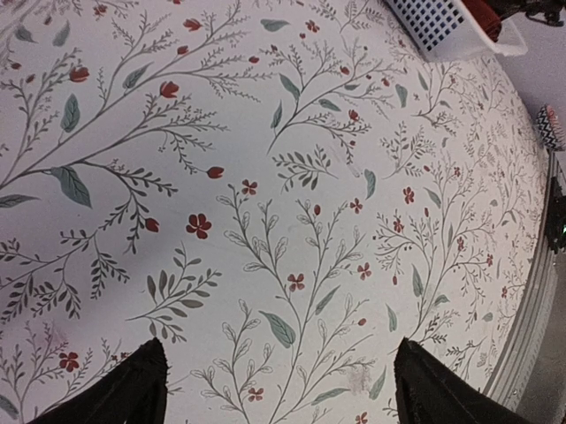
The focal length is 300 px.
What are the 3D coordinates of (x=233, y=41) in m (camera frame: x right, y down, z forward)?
(-0.041, -0.146, 0.235)

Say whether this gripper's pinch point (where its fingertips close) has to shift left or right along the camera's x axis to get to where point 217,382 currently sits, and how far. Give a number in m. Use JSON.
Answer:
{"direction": "left", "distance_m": 0.043}

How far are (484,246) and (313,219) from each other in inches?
9.81

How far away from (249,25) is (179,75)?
0.092 metres

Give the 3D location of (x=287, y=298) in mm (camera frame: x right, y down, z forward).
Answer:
(5, 64, 207)

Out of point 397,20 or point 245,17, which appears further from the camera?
point 397,20

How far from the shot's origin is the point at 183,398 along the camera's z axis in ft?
0.537

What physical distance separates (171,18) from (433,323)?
376 millimetres

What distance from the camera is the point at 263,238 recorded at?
21.0cm

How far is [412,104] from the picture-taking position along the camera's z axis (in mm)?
311

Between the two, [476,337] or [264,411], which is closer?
[264,411]

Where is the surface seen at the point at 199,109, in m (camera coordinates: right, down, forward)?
(-0.060, -0.073, 0.210)

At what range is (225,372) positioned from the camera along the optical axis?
0.587 feet

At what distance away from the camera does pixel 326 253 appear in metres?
0.226

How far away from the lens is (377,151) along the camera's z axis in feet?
0.885

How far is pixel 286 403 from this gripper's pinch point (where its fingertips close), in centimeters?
13.2

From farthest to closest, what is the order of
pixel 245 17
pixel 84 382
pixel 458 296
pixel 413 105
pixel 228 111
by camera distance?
pixel 413 105, pixel 458 296, pixel 245 17, pixel 228 111, pixel 84 382

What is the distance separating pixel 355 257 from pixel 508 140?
1.352ft

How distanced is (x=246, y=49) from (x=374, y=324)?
260mm

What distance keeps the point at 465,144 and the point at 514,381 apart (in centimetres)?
36.6

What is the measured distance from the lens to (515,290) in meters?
0.337

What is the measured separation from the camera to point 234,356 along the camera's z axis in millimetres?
184

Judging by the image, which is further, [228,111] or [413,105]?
[413,105]

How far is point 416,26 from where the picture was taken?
0.322 m

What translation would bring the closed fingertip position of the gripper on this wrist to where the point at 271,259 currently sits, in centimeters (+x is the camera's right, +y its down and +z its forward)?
(-0.7, -1.6, 11.5)

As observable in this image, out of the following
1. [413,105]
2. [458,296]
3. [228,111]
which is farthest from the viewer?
[413,105]

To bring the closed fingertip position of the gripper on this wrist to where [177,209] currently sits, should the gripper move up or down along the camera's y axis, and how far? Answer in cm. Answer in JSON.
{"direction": "up", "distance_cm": 5.0}
